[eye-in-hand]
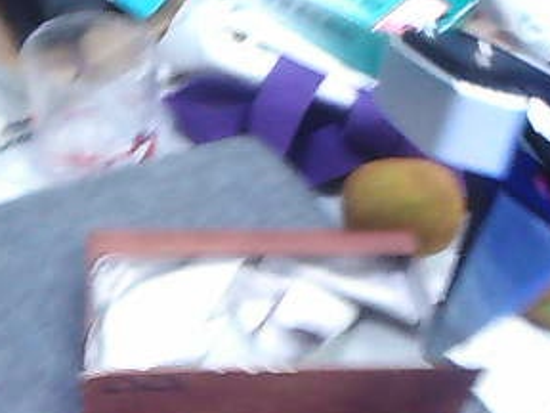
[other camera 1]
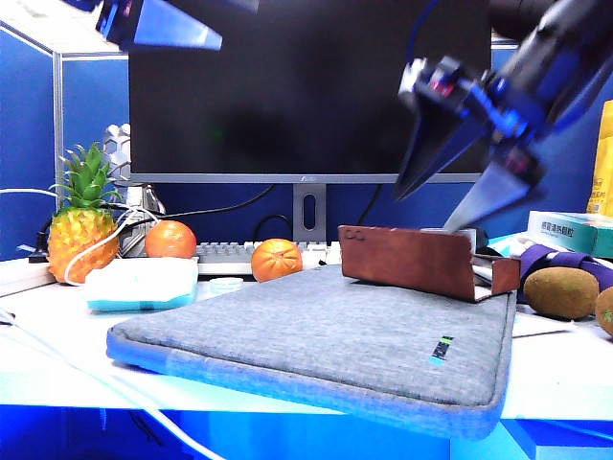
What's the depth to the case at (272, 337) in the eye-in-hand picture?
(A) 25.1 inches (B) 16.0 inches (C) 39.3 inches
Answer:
(B) 16.0 inches
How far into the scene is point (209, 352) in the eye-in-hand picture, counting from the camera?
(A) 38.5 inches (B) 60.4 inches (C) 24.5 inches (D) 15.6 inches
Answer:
(D) 15.6 inches
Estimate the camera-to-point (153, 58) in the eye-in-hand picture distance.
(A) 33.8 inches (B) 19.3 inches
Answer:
(B) 19.3 inches
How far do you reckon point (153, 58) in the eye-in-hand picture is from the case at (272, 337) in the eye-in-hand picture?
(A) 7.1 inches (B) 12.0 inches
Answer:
(A) 7.1 inches
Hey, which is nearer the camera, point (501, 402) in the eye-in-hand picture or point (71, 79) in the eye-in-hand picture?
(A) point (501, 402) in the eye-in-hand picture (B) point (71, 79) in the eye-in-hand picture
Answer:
(A) point (501, 402) in the eye-in-hand picture
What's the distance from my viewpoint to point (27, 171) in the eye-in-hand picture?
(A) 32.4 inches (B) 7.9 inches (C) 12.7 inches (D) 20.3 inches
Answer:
(D) 20.3 inches
